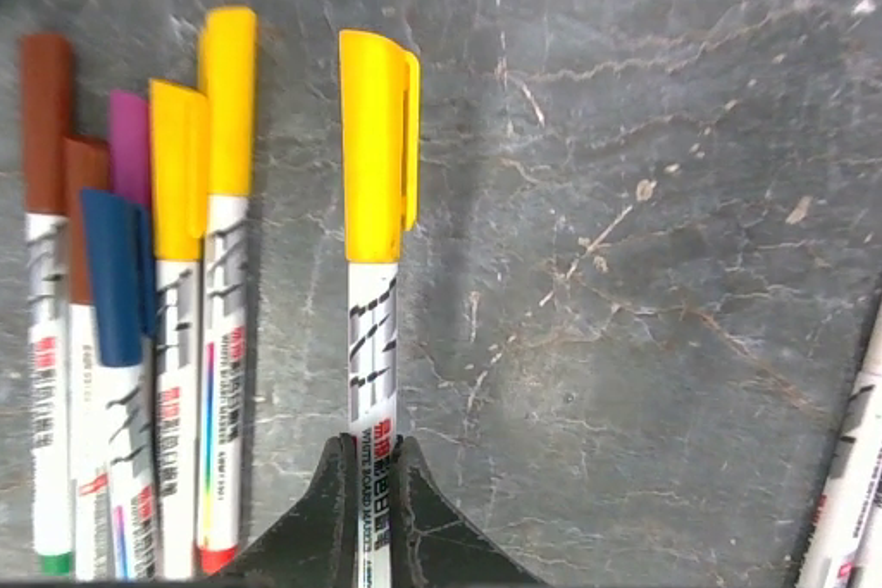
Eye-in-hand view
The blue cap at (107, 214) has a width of 1.1 cm.
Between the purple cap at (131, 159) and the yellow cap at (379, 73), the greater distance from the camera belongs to the purple cap.
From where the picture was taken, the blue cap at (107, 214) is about 15.4 cm away.
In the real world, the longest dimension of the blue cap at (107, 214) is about 4.1 cm.
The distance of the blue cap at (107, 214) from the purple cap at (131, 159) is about 1.7 cm.
